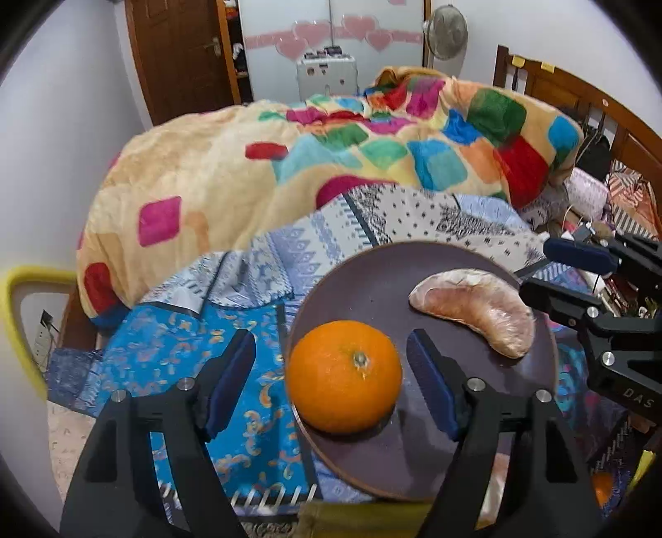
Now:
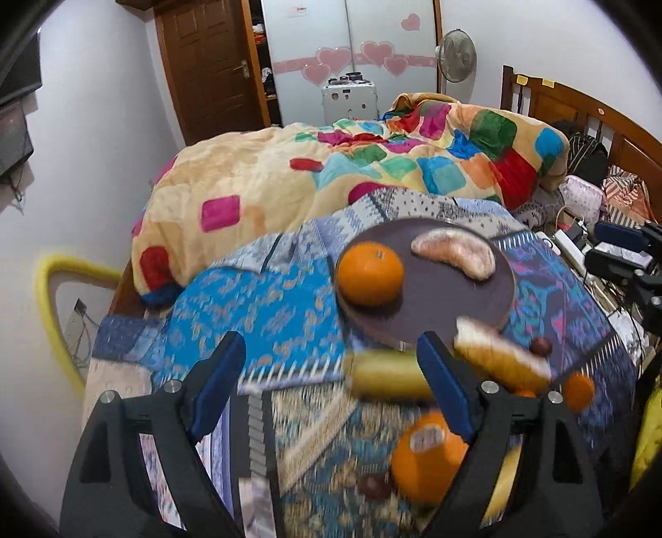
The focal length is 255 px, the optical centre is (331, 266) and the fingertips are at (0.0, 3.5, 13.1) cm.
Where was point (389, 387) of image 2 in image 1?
out of view
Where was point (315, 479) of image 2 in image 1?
out of view
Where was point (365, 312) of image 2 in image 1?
[332, 439]
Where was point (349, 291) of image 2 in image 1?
[304, 414]
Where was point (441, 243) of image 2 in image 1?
[457, 295]
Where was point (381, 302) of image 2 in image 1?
[357, 429]
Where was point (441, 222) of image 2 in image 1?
[453, 250]
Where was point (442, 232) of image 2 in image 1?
[460, 275]
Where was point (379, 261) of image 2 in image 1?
[358, 373]
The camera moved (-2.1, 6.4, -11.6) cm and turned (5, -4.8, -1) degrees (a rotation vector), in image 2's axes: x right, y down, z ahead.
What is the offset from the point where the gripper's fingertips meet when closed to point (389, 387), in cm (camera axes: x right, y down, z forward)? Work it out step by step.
Match in image 1: out of view, so can't triangulate
Depth: about 16.7 cm
Right of the camera: about 4.2 cm
Down from the camera: about 8.8 cm
Offset = (right, down, depth) - fingertips = (4.2, 8.8, 16.7) - (0.0, 3.5, 13.1) = (4.2, 5.3, 3.6) cm
Between the fingers? no
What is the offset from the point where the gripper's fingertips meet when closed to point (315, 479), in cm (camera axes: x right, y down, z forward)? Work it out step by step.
Match in image 1: out of view, so can't triangulate
Depth: about 13.9 cm
Right of the camera: about -1.2 cm
Down from the camera: about 15.7 cm
Offset = (right, down, depth) - fingertips = (-1.2, 15.7, 13.9) - (0.0, 3.5, 13.1) = (-1.2, 12.2, 0.8) cm
Between the fingers? no
